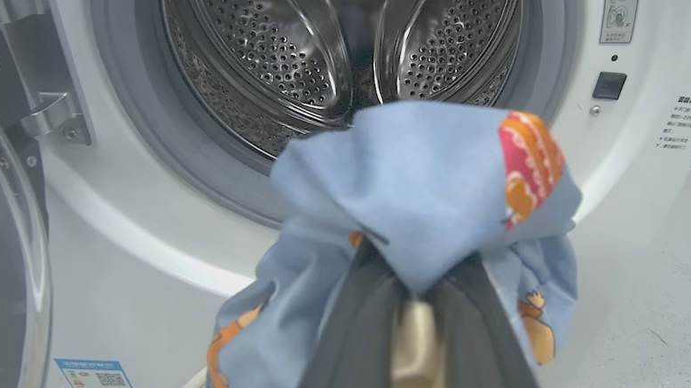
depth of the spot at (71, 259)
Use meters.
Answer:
Estimated at 0.409 meters.
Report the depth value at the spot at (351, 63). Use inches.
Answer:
It's about 25.4 inches away.
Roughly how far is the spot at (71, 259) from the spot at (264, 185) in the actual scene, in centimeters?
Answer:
approx 16.3 centimeters
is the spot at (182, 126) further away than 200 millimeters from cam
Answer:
Yes.
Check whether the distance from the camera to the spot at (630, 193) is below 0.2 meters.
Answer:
No.
